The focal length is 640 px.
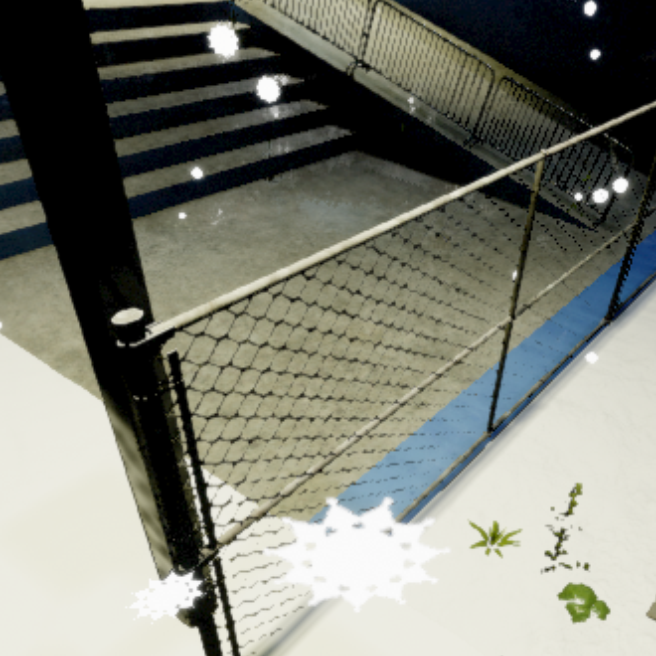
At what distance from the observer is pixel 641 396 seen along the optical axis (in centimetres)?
510

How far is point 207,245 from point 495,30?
289 inches

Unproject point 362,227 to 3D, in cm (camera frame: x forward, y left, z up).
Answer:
(786, -47, 113)

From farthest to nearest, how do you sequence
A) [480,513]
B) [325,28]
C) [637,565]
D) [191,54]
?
1. [325,28]
2. [191,54]
3. [480,513]
4. [637,565]

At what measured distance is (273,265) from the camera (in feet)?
23.0

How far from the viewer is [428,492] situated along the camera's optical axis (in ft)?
13.5

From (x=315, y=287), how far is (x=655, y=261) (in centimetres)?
408

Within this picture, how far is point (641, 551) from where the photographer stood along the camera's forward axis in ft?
11.9

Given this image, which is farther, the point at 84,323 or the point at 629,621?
the point at 629,621

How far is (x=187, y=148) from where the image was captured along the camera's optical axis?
8723 mm

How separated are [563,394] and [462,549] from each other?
1966 mm

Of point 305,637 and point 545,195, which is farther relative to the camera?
point 545,195

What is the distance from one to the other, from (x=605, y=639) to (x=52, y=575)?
306cm

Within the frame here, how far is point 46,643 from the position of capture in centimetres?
324

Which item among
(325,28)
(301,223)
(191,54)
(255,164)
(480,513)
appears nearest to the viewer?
(480,513)

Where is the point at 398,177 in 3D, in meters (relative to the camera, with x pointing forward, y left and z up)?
(9.30, -1.06, 2.03)

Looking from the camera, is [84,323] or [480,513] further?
[480,513]

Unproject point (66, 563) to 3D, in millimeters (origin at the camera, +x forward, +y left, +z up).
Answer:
(3659, 1414, -1323)

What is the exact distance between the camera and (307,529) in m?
0.46

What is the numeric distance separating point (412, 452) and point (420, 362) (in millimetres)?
1154

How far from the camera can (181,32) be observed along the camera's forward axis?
33.0ft

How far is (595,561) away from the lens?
3635mm

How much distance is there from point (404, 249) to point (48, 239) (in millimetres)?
3622
